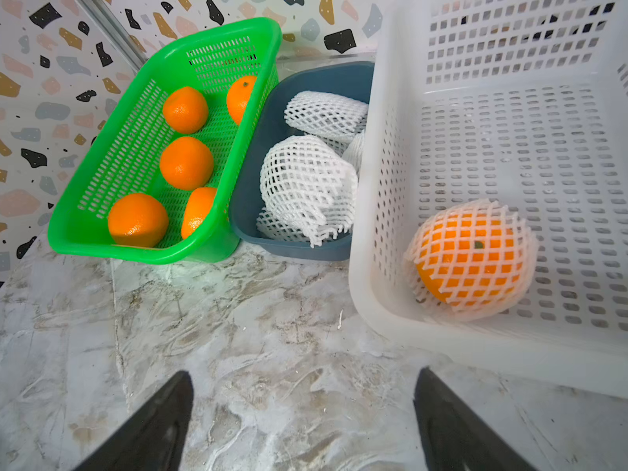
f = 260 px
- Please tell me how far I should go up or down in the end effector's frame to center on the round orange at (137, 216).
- Down by 5 cm.
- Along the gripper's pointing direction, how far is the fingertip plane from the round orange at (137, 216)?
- About 26 cm.
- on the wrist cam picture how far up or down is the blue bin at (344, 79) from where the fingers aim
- Up by 10 cm.
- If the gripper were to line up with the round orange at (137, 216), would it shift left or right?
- Left.
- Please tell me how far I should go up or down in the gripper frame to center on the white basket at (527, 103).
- Up by 8 cm.
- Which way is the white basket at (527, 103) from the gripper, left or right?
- Right.
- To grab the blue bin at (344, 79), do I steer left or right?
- Right.
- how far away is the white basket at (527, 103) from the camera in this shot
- About 30 cm.
